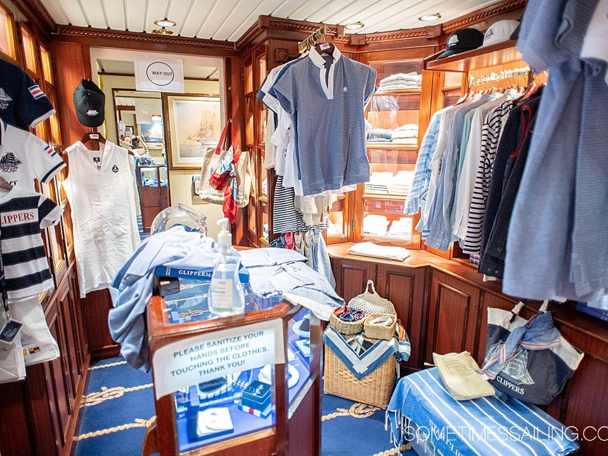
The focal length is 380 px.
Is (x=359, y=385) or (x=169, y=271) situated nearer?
(x=169, y=271)

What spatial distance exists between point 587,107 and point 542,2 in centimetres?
24

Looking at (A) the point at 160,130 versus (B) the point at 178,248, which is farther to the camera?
(A) the point at 160,130

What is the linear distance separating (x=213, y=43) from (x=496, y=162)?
2.46 metres

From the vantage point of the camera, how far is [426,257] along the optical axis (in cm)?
296

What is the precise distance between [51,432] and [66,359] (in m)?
0.52

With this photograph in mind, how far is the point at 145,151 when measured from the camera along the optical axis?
443 cm

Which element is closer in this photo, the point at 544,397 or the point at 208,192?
the point at 544,397

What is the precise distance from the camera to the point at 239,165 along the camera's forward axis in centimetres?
317

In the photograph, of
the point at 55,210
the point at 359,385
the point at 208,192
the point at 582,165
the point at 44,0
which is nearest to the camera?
the point at 582,165

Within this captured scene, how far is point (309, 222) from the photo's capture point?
8.59ft

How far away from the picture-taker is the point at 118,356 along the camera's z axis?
10.7ft

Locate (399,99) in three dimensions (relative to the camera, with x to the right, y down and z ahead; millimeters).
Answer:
(754, -1021, 3046)

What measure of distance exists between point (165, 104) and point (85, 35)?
1651 millimetres

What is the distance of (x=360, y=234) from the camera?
330cm

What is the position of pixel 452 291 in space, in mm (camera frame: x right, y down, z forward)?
(1022, 437, 2647)

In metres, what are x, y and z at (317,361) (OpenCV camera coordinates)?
(0.05, 0.52, 1.49)

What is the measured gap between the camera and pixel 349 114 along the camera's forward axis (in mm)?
2349

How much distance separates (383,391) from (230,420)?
1.72m

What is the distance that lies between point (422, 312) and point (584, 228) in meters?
2.15

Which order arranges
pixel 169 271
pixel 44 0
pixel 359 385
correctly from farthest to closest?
pixel 359 385
pixel 44 0
pixel 169 271

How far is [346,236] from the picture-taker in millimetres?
3308

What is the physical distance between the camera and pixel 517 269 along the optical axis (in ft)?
2.92
